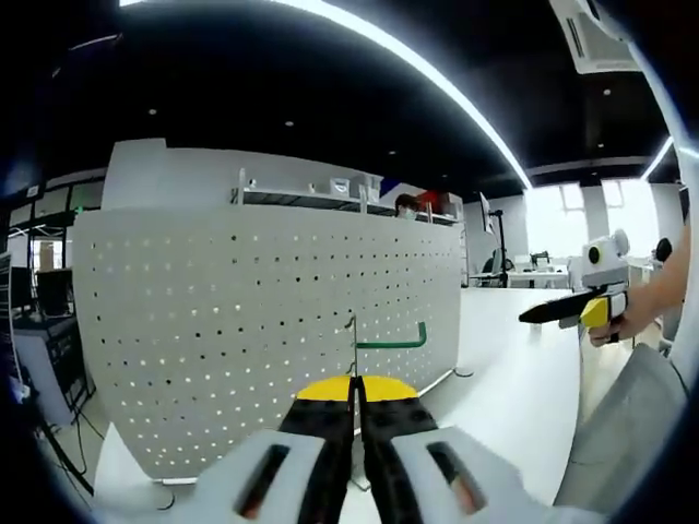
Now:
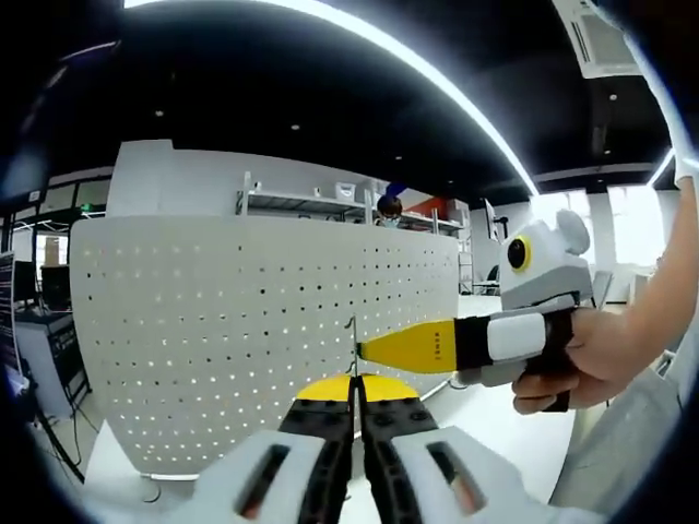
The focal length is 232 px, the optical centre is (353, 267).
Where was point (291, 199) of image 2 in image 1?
[286, 195]
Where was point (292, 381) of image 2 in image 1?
[291, 377]
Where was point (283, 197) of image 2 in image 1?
[278, 193]
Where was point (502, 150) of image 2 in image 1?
[496, 144]
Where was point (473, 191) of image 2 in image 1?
[468, 185]
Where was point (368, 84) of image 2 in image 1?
[362, 79]
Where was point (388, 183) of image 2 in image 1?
[381, 178]
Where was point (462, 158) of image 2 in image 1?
[456, 153]
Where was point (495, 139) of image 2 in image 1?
[489, 133]
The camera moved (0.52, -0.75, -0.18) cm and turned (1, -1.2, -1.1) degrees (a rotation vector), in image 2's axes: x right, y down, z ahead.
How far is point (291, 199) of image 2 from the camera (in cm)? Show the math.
In image 1: (286, 195)
Lens distortion: small
Corrected for the turn = (286, 195) rotated by (-1, 1.2, 1.1) degrees = (293, 199)
Shift in x = 293 − 291 = 2 px, too small to triangulate
Estimated depth ≈ 231.5 cm
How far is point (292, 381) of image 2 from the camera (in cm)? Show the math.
In image 1: (291, 377)
Lens distortion: too large to triangulate
Estimated depth ≈ 27.8 cm
